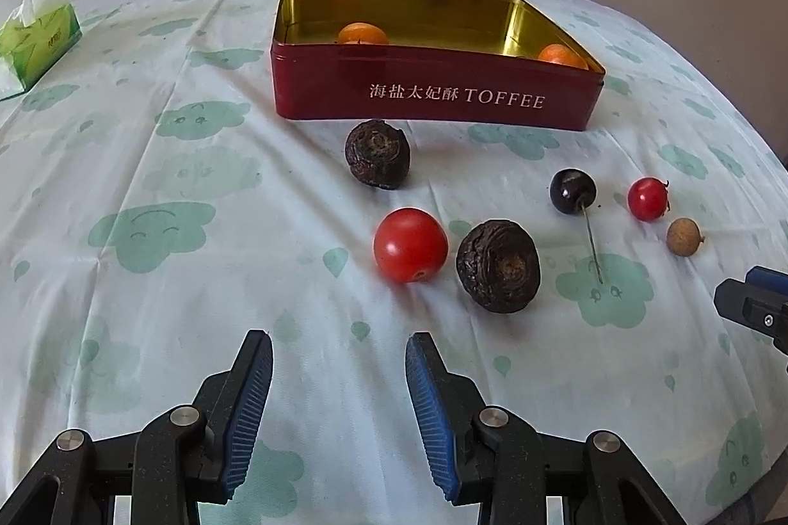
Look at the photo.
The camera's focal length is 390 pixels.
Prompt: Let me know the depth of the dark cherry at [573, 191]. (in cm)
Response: 18.5 cm.

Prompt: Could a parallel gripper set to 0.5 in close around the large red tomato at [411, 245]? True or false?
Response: False.

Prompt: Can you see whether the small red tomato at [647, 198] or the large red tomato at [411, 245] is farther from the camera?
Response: The small red tomato.

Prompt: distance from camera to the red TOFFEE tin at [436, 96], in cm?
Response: 23.1 cm.

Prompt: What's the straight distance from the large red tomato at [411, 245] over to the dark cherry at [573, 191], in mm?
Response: 107 mm.

